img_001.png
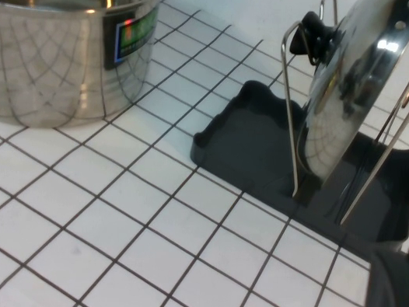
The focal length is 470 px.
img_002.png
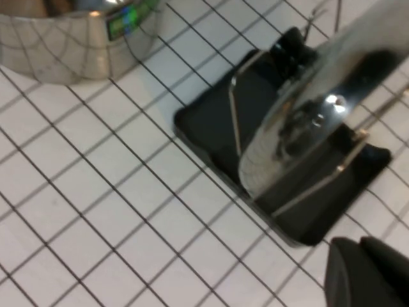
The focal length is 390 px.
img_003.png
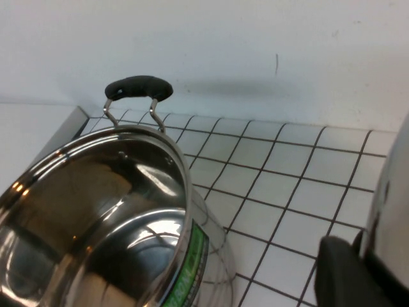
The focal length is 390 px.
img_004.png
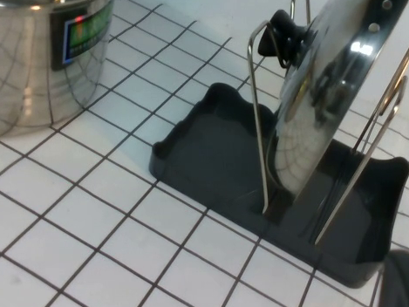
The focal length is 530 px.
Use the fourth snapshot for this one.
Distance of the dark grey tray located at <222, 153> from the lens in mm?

roughly 500 mm

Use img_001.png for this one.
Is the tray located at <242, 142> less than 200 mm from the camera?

nope

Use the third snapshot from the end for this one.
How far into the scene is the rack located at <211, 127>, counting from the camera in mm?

roughly 448 mm

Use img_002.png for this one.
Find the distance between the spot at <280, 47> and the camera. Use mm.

roughly 322 mm

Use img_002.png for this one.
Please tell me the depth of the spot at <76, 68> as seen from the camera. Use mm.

roughly 398 mm

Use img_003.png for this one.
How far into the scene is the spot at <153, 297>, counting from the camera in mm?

roughly 257 mm

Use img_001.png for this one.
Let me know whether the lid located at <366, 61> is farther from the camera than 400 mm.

nope

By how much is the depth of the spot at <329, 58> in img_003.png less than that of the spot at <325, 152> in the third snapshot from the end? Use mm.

84 mm

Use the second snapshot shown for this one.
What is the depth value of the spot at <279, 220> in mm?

roughly 415 mm

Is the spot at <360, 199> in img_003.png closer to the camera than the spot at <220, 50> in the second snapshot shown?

yep

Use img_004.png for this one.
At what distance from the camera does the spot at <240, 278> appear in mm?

roughly 403 mm

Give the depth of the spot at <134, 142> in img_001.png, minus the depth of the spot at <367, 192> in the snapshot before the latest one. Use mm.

69 mm

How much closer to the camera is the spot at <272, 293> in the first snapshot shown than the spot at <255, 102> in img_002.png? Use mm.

95 mm

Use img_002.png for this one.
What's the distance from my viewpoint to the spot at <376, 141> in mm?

roughly 481 mm

